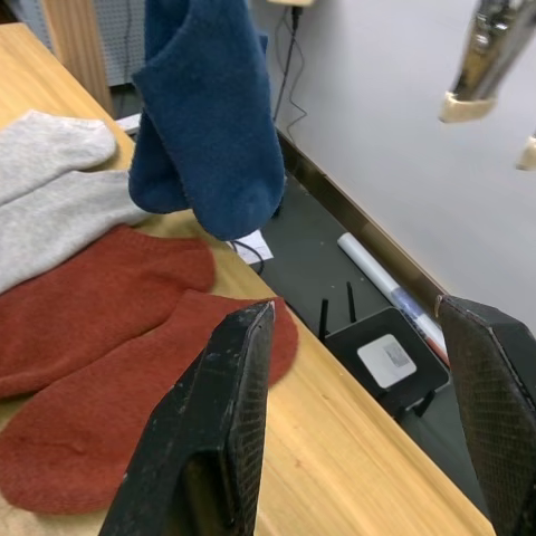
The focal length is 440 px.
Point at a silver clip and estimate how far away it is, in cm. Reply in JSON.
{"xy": [499, 47], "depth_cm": 15.3}
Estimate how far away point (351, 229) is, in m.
1.230
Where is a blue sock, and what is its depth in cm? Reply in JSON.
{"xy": [203, 86], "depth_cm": 20.9}
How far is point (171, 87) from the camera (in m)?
0.205
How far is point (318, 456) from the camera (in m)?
0.246
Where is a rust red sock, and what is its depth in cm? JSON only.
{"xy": [59, 321], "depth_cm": 26.8}
